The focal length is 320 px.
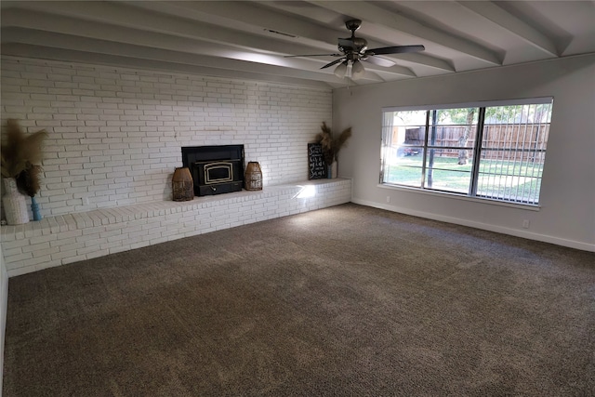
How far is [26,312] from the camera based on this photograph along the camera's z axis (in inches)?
111

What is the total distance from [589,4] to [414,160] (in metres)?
3.35

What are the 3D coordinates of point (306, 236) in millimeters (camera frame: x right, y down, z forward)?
(132, 569, 4762)

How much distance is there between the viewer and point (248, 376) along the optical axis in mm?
2080

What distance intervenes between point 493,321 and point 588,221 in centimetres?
265

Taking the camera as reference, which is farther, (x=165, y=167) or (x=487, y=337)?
(x=165, y=167)

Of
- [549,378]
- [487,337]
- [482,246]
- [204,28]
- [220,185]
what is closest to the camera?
[549,378]

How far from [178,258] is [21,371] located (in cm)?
197

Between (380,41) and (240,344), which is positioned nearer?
(240,344)

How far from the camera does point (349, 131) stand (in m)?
6.63

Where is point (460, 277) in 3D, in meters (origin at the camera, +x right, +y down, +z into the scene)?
(1.74, 0.84, 3.40)

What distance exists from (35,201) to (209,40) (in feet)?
9.66

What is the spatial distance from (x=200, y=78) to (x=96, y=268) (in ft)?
10.3

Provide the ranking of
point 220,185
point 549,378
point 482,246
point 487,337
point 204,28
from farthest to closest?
1. point 220,185
2. point 482,246
3. point 204,28
4. point 487,337
5. point 549,378

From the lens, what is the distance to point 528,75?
432 cm

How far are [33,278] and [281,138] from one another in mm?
4310

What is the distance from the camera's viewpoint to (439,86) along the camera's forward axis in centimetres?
524

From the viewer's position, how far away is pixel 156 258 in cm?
401

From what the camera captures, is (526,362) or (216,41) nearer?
(526,362)

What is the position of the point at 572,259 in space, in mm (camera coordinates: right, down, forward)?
(3316, 741, 3852)

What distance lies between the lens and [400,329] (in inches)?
99.8

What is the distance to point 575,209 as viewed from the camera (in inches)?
164

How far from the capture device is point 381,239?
15.1 feet
